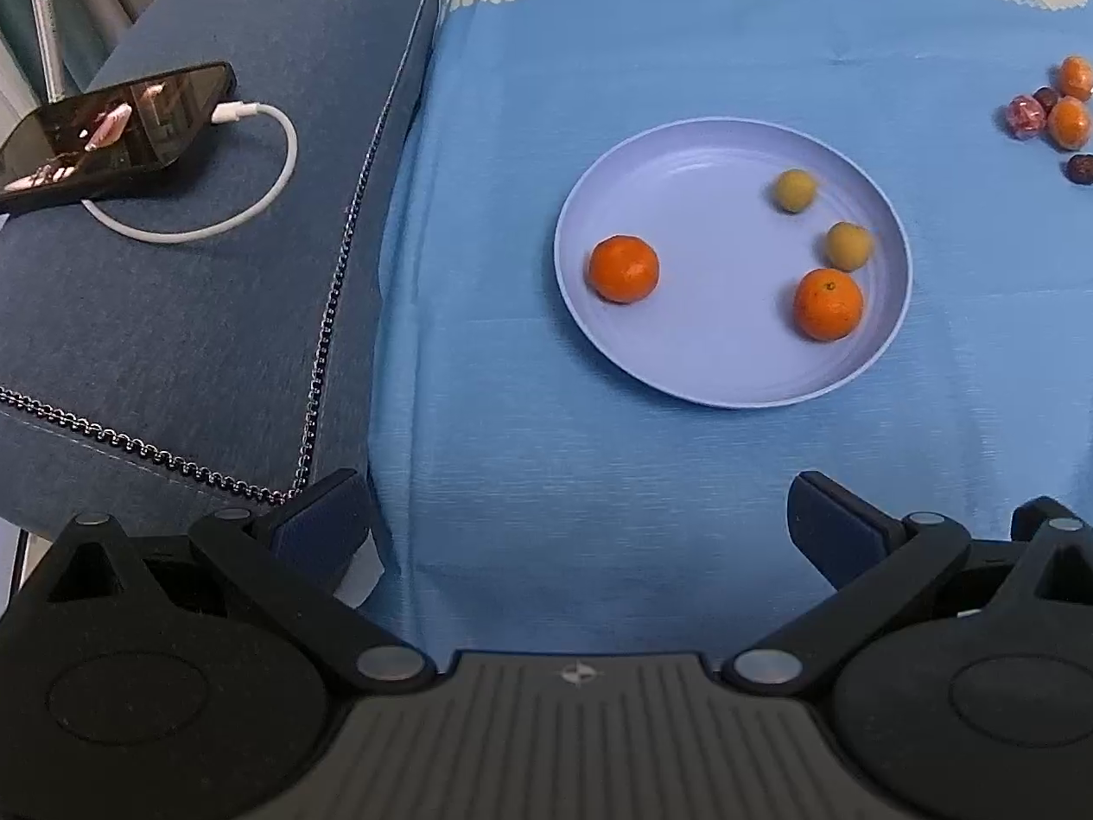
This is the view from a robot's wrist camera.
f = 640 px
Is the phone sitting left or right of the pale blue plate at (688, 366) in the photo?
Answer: Left.
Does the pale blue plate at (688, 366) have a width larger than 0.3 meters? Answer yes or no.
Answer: No.
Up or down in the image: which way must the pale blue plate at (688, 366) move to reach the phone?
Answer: Up.
